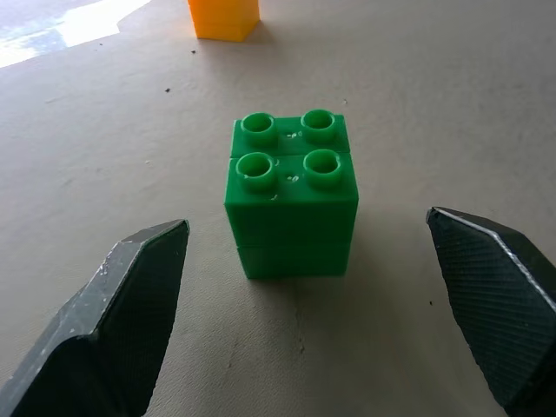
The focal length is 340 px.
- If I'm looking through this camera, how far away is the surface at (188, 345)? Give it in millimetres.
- 98 millimetres
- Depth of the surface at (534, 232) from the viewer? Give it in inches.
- 4.4 inches
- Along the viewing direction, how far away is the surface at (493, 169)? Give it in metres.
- 0.131 metres
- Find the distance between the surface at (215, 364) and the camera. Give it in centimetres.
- 9.4 centimetres
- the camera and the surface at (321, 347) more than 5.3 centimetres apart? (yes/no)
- Yes
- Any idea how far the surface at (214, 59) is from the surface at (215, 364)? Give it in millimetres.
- 172 millimetres
